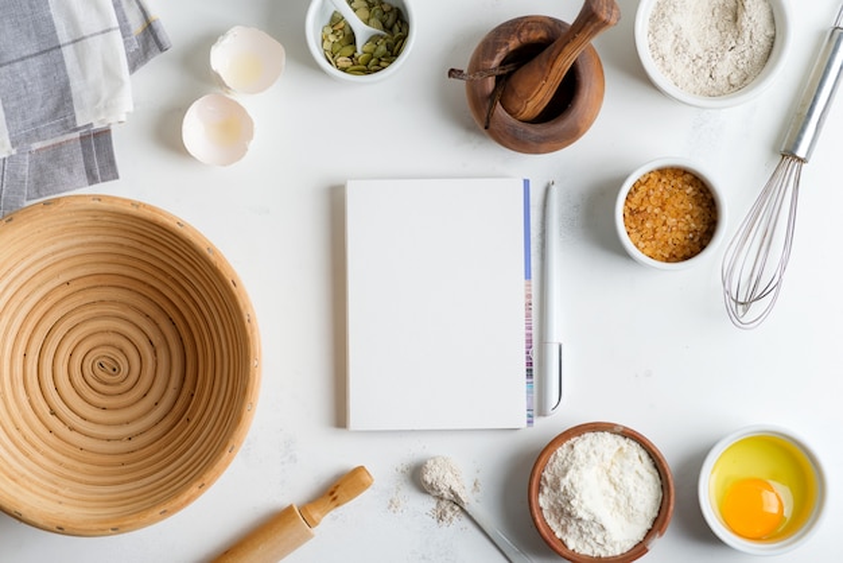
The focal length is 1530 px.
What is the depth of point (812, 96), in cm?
93.0
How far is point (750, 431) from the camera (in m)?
0.920
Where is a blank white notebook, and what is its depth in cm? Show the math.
Location: (438, 305)
Edge pixels: (438, 181), (441, 428)
Size in the image = √((441 − 438)² + (428 − 181)²) = 247 px
Physical size ≈ 15.1 cm
Depth = focal length × physical size ÷ size in the image = 1530 × 15.1 ÷ 247 = 93.5 cm
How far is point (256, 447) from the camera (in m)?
0.943
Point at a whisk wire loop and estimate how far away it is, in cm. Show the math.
Location: (762, 248)
Edge pixels: (738, 326), (791, 155)
Size in the image = √((791 − 738)² + (326 − 155)²) = 179 px
Physical size ≈ 11.1 cm
Depth = focal length × physical size ÷ size in the image = 1530 × 11.1 ÷ 179 = 94.9 cm
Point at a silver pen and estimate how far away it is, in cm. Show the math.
Location: (550, 306)
Edge pixels: (550, 414), (552, 182)
Size in the image = √((552 − 550)² + (414 − 182)²) = 232 px
Physical size ≈ 14.2 cm
Depth = focal length × physical size ÷ size in the image = 1530 × 14.2 ÷ 232 = 93.6 cm
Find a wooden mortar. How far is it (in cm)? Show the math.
Location: (560, 105)
Edge pixels: (486, 34), (579, 136)
Size in the image = √((579 − 486)² + (136 − 34)²) = 138 px
Physical size ≈ 8.1 cm
Depth = focal length × physical size ÷ size in the image = 1530 × 8.1 ÷ 138 = 89.8 cm
